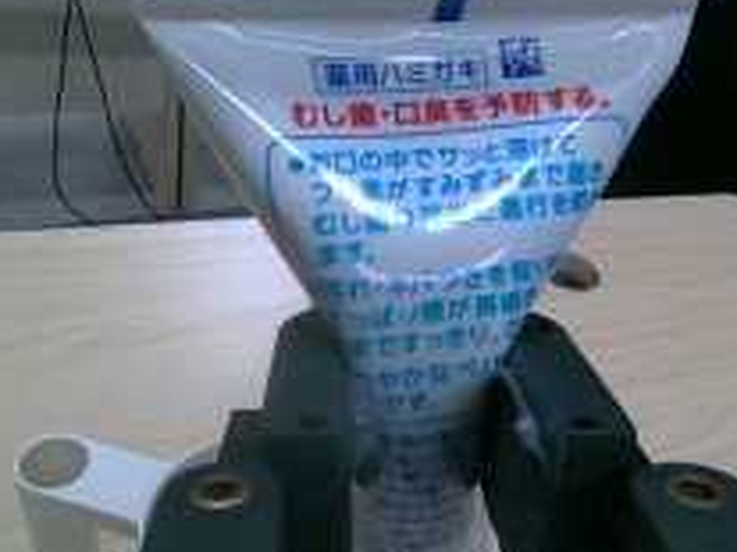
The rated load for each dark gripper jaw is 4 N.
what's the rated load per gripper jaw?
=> 4 N
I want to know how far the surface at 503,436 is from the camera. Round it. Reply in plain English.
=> 0.09 m from the camera.
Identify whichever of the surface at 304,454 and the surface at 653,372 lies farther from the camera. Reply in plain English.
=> Looks like the surface at 653,372.
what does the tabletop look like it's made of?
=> Light wood or wood-look laminate
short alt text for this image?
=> Gripper holding a toothpaste tube
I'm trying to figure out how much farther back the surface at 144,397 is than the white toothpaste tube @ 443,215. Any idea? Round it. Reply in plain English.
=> About 0.29 m further away.
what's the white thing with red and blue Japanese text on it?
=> It's a tube of toothpaste.
